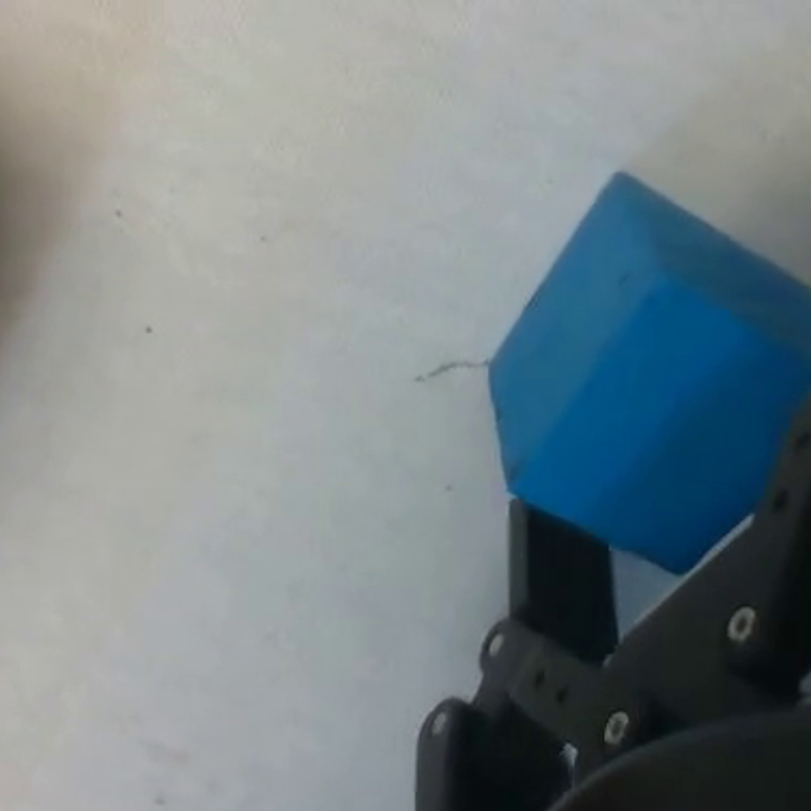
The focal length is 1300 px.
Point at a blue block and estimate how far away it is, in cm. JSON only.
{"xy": [652, 375], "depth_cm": 22.5}
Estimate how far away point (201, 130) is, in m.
0.246
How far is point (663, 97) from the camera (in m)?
0.248
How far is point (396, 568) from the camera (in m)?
0.307
